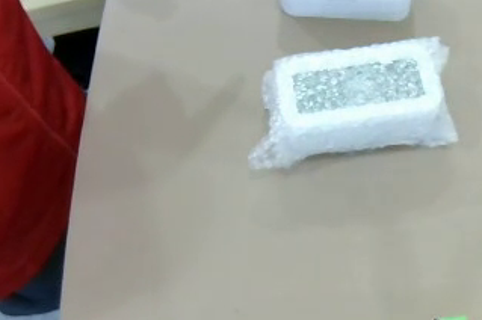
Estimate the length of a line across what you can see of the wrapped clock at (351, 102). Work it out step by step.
Real size: about 14.9 cm
Edge pixels: (269, 113), (443, 90)
Size in the image = sqrt((443 - 269)^2 + (113 - 90)^2) = 176 px
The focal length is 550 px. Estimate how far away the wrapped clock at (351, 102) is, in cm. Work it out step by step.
Depth = focal length * real size / size in the image = 550 * 14.9 / 176 = 46.6 cm
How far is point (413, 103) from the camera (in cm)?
44.2
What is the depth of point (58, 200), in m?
0.64
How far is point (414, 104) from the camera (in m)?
0.44
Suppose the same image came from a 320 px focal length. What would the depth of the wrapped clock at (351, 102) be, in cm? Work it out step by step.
Depth = focal length * real size / size in the image = 320 * 14.9 / 176 = 27.1 cm
